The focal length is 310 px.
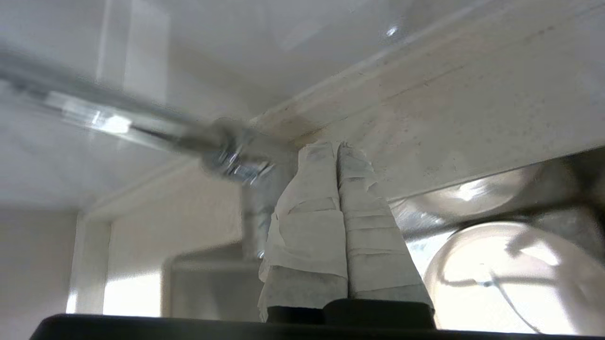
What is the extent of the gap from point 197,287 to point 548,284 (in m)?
0.460

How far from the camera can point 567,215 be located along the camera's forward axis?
1.094 ft

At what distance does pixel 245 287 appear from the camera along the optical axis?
0.514m

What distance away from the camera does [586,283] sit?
31.5cm

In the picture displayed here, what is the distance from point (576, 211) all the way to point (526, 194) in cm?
4.7

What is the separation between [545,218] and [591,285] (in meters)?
0.075

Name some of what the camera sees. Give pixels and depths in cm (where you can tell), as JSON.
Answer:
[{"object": "faucet", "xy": [237, 158]}, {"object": "plate", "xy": [511, 278], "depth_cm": 35.7}]

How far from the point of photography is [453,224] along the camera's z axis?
0.403 meters

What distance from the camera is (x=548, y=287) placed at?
13.16 inches

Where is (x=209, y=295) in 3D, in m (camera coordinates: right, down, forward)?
(-0.147, 0.194, 0.473)

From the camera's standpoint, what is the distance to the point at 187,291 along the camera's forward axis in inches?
18.61

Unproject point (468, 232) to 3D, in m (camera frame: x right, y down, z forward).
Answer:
(0.213, 0.080, 0.391)

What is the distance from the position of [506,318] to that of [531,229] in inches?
4.22

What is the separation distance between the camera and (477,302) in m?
0.373

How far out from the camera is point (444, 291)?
0.397m
